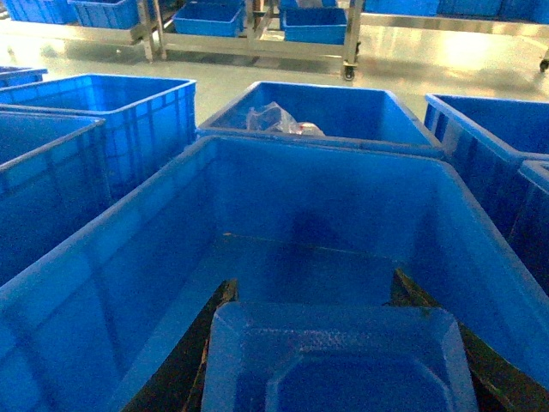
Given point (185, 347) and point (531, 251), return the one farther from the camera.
Point (531, 251).

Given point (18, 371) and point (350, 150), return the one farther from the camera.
Point (350, 150).

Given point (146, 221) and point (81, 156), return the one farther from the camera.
Point (81, 156).

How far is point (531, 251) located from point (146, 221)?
42.9 cm.

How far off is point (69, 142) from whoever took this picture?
44.8 cm.

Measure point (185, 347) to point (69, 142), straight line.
47.6 cm.

